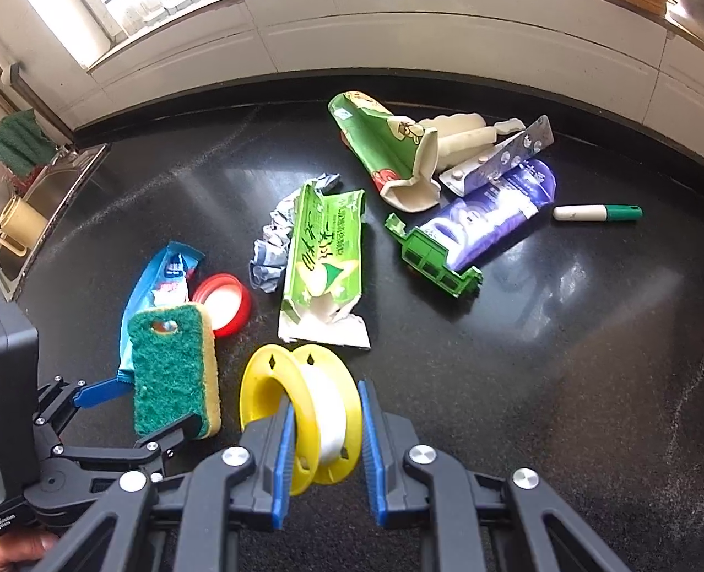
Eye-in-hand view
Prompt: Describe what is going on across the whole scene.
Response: A gripper with blue-lined jaws reaches over a glossy black counter. Empty wrappers, a sponge and other small household items are spread out in front of it, with a pale tiled wall behind and part of a sink at the left.

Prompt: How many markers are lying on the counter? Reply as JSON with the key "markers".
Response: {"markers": 1}

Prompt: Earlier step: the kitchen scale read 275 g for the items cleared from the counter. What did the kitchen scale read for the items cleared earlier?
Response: 275 g

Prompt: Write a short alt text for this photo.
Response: A gripper's jaws are on either side of a yellow spool on a dark countertop scattered with packaging and small items.

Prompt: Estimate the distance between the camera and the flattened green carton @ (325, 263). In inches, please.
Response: 9.2 inches

